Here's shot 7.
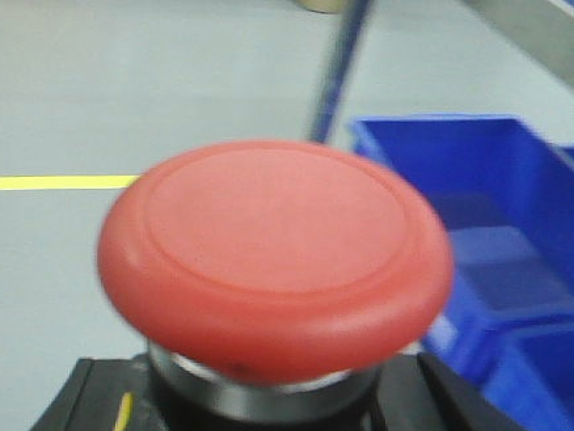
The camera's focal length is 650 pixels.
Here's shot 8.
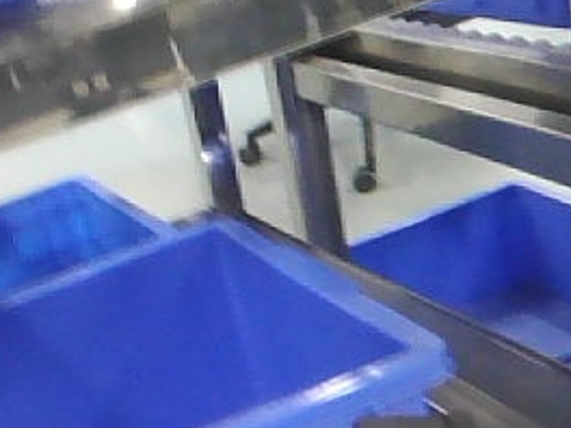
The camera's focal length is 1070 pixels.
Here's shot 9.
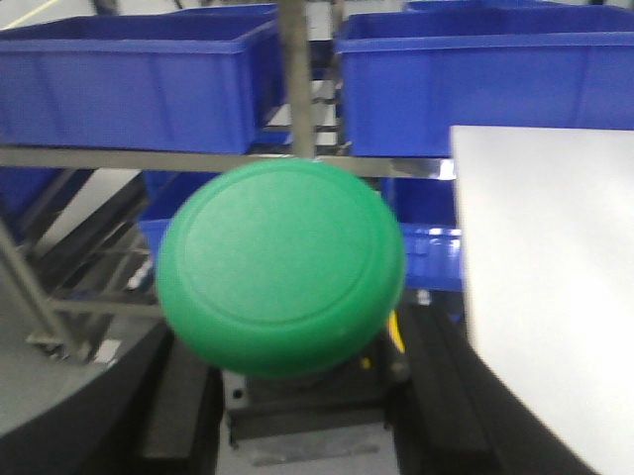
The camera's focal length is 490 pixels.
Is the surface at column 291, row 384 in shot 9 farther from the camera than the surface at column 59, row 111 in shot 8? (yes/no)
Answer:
No
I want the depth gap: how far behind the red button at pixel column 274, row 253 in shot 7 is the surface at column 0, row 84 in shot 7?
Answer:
201.4 cm
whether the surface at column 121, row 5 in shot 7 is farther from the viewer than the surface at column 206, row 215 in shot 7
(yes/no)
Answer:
Yes
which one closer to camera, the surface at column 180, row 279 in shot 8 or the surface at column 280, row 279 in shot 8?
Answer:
The surface at column 280, row 279 in shot 8
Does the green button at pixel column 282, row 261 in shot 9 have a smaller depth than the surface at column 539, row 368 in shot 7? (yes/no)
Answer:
Yes
